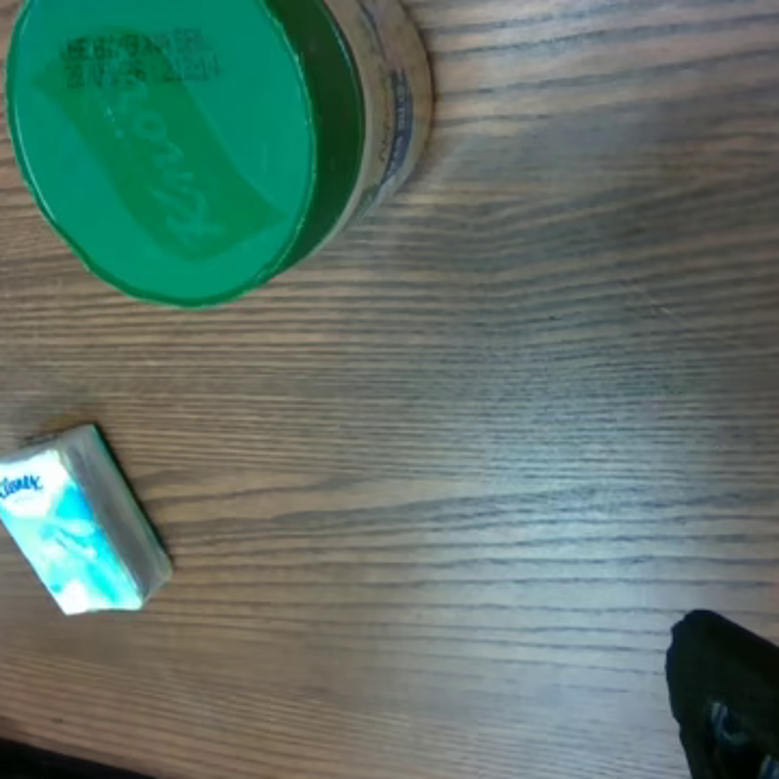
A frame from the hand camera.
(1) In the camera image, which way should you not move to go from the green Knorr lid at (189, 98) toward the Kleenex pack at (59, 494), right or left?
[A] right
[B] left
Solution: [A] right
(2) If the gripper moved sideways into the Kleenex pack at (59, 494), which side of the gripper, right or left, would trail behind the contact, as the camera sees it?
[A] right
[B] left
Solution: [A] right
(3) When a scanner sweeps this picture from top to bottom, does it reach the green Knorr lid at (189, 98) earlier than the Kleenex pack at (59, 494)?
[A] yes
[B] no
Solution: [A] yes
